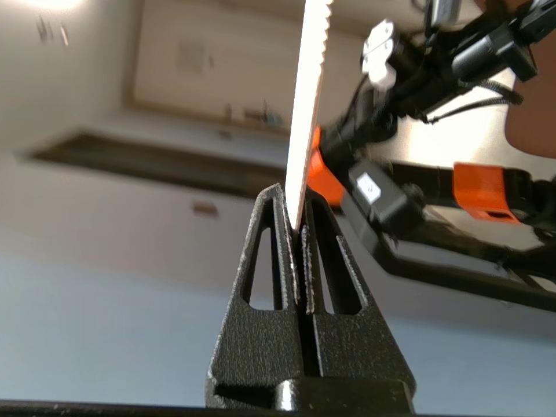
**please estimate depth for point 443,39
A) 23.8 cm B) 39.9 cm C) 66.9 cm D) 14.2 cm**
B) 39.9 cm

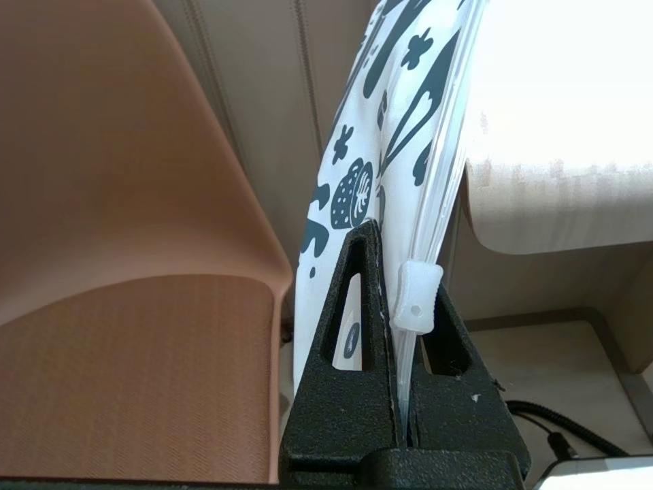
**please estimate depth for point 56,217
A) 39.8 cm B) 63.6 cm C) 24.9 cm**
B) 63.6 cm

